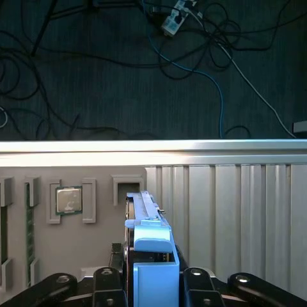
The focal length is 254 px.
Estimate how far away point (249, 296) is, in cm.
9.8
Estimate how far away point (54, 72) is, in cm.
117.4
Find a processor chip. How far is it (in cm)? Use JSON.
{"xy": [68, 200], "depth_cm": 34.0}
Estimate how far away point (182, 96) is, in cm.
121.9
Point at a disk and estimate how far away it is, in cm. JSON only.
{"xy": [149, 250], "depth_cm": 11.7}
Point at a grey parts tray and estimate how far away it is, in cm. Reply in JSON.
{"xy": [101, 245], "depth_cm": 35.1}
